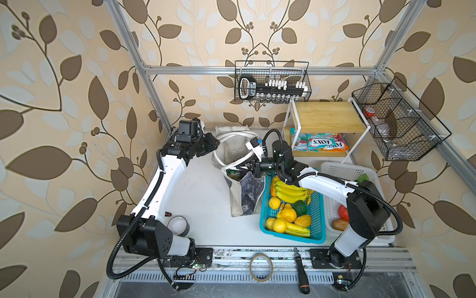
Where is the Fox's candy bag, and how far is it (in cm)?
(315, 142), 88.5 cm
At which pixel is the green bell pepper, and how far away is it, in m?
(300, 206), 0.833 m
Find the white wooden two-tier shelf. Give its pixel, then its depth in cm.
(323, 117), 81.1 cm
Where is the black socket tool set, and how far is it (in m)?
(268, 90), 0.867 m
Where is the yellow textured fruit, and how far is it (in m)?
(287, 211), 0.821 m
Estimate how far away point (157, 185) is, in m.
0.453
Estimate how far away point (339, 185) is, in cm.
51.7
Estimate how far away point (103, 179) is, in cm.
70.3
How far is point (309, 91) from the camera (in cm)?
84.2
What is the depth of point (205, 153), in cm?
71.1
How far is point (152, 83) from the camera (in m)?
1.010
